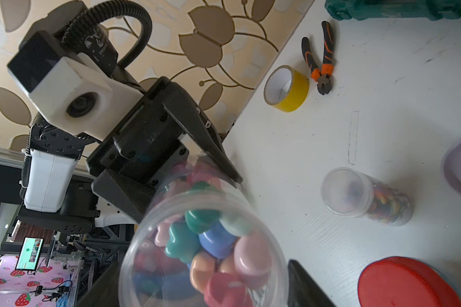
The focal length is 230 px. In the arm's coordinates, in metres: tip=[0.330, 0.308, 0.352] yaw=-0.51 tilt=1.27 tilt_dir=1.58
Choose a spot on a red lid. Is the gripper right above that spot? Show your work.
Red lid: at (411, 305)
Going straight down, the gripper lands at: (418, 282)
Error right in the picture ≈ -0.010 m
Error up in the picture ≈ -0.016 m
Picture right, in the arm's axes = (cos(yaw), sin(yaw)) = (cos(-0.51), sin(-0.51)) = (0.873, -0.488)
Picture up, in the arm's axes = (-sin(yaw), cos(yaw)) = (0.488, 0.873)
Move = error right × picture right + error up × picture up = -0.010 × (0.873, -0.488) + (-0.016) × (0.488, 0.873) = (-0.017, -0.009) m
Goal = tip + move = (0.330, 0.308) + (-0.017, -0.009) = (0.313, 0.299) m
Length of the move = √((-0.017)² + (-0.009)²) = 0.019 m
Lined up (within 0.02 m)? 0.019 < 0.02, so yes
